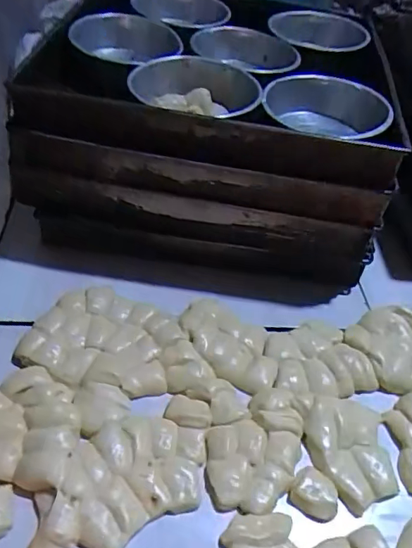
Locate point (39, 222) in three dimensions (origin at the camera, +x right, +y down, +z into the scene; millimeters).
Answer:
(-218, -67, 625)

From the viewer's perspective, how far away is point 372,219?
0.580 metres

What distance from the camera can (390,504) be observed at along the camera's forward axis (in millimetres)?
462

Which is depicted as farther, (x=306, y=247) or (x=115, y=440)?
(x=306, y=247)

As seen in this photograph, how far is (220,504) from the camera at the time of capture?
1.446ft

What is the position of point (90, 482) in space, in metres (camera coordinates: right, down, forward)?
(-0.103, 0.186, 0.429)

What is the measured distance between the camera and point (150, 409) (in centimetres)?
50.1

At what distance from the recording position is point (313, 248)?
2.045 ft

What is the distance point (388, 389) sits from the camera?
549 mm

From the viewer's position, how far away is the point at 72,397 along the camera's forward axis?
0.490 metres

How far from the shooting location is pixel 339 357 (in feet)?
1.833

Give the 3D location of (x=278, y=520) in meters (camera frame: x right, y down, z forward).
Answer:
(0.065, 0.220, 0.432)

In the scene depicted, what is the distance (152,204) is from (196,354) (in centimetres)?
19.1

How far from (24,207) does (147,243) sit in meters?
0.165

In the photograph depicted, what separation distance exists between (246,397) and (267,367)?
0.138 feet

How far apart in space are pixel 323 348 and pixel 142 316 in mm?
217

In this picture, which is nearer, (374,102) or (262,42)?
(374,102)

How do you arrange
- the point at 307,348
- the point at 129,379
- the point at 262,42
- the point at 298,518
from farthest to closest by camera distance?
the point at 262,42 > the point at 307,348 > the point at 129,379 > the point at 298,518

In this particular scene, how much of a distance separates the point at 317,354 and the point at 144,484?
0.245 m

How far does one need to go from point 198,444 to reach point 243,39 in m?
0.579

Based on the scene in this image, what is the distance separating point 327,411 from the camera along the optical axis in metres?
0.498

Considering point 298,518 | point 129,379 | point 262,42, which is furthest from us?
point 262,42

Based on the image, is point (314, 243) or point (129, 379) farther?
point (314, 243)
